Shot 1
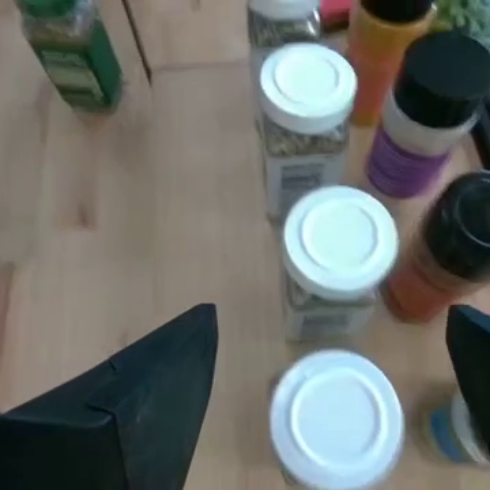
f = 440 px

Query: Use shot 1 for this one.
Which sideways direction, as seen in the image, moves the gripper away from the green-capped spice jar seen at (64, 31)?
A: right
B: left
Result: A
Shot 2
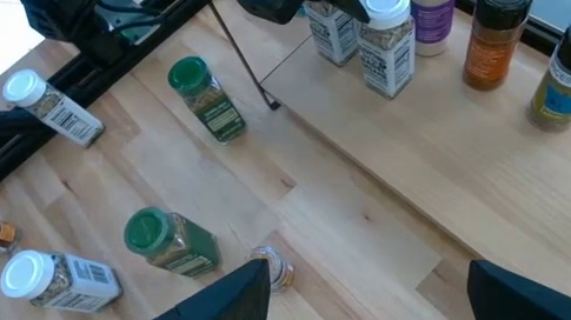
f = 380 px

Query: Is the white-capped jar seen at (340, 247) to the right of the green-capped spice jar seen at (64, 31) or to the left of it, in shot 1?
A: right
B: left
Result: A
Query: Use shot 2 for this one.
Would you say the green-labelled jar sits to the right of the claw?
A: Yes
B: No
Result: B
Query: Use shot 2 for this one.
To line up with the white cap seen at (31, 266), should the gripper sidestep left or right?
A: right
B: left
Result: B
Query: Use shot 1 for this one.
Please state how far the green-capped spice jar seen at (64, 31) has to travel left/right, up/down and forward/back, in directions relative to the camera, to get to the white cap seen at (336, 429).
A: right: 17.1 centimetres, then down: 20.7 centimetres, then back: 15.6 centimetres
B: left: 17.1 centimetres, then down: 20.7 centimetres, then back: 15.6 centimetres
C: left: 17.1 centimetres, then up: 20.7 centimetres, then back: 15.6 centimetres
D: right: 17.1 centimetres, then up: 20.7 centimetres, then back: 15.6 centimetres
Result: A
